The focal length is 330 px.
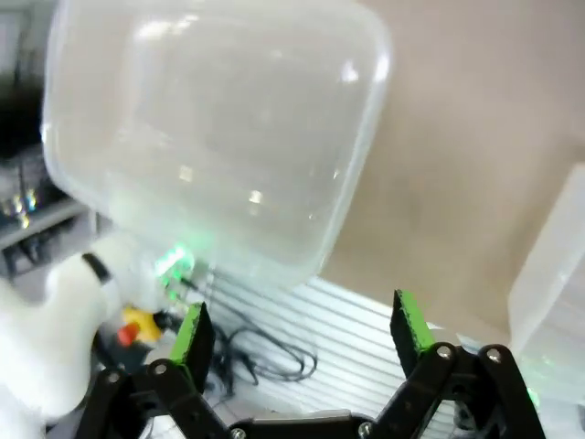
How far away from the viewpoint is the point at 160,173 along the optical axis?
0.375 m

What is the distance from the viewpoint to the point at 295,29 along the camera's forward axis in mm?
268

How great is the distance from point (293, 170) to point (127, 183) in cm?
23.3

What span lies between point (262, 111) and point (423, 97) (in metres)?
0.151

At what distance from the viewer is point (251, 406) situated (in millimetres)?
707

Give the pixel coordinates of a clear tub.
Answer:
(211, 128)

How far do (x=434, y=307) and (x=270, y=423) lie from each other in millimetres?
297

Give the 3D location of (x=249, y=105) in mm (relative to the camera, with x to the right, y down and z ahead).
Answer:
(-43, -118, 309)

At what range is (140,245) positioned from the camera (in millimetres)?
497

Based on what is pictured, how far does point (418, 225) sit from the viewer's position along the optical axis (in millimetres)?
298

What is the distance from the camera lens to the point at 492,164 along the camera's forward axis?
0.254m

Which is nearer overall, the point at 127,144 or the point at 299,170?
the point at 299,170

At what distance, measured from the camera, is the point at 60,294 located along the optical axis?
1.153 feet

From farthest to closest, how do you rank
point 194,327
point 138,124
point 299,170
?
point 138,124
point 299,170
point 194,327

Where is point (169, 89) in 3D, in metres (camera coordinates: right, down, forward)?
(-0.137, -0.152, 0.330)

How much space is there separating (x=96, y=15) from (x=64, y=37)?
0.274 ft

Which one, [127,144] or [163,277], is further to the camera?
[163,277]

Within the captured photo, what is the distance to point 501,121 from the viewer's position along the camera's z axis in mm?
238
